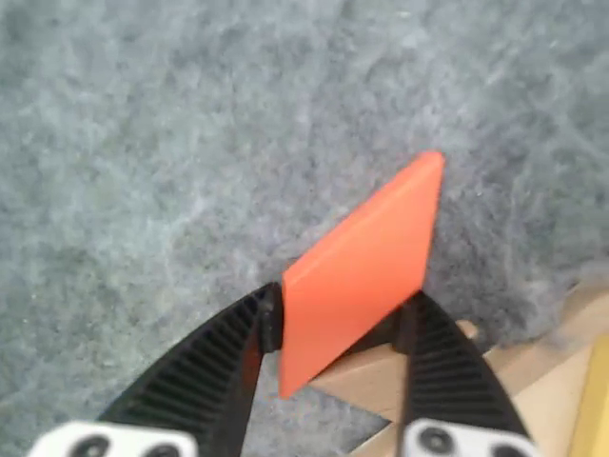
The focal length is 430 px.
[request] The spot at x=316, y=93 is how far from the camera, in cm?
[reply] 10.5
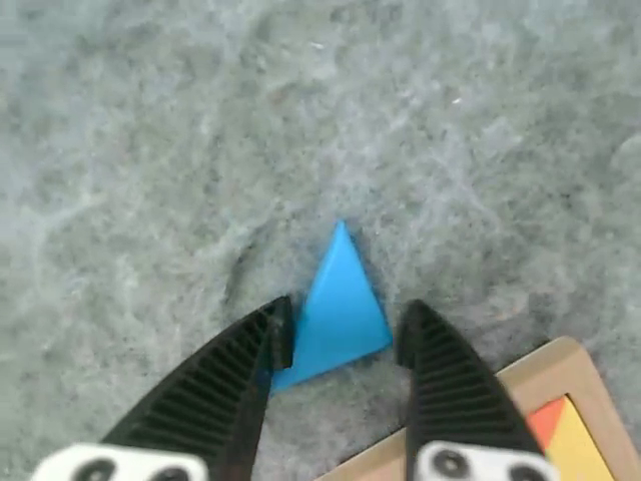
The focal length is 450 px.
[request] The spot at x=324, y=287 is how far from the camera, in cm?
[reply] 11.6
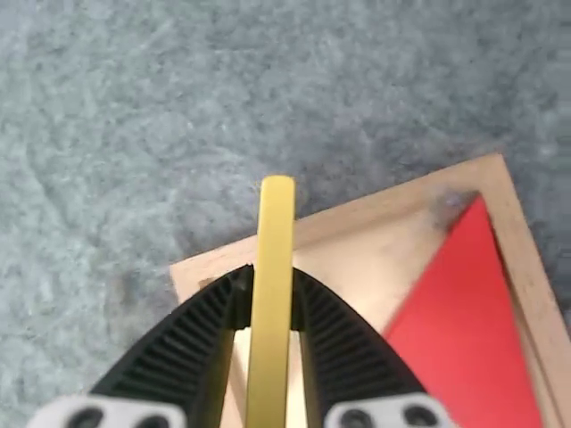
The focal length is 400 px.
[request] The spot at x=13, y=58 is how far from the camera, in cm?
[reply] 18.8
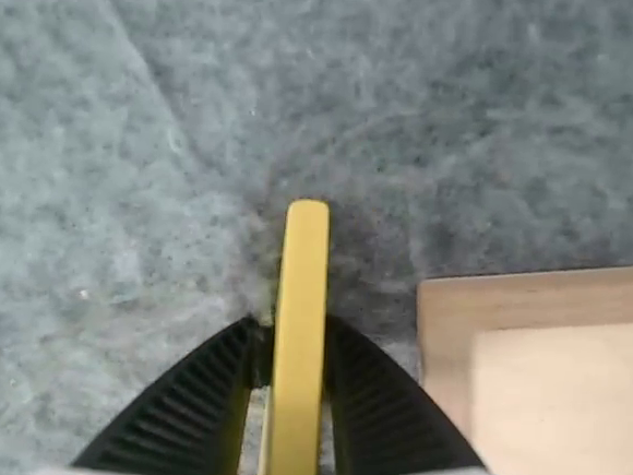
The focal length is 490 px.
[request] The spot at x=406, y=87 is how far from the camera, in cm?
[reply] 10.2
